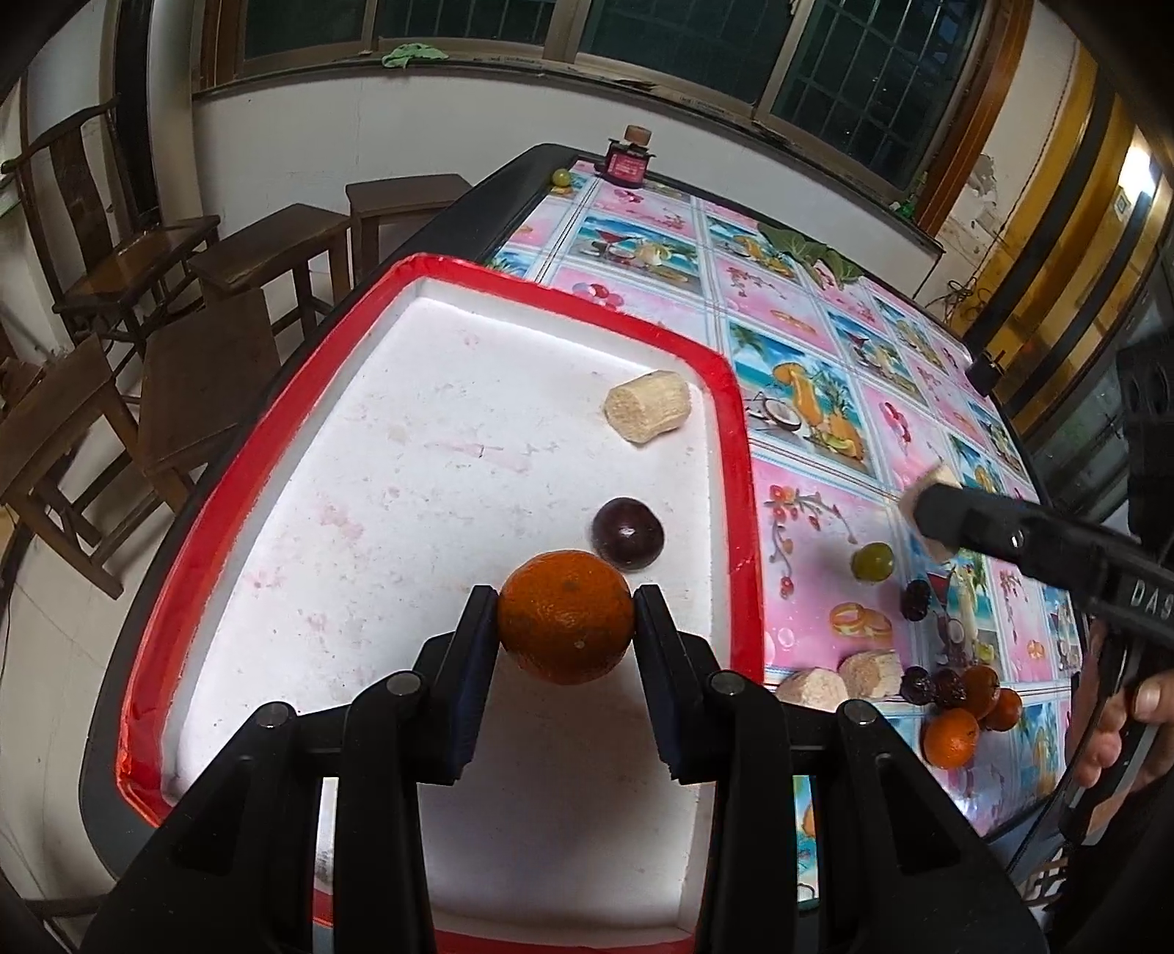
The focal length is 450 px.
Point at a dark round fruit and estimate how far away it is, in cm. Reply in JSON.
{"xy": [625, 531], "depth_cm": 17.3}
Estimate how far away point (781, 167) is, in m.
1.000
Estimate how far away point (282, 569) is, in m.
0.147
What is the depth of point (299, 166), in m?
1.090
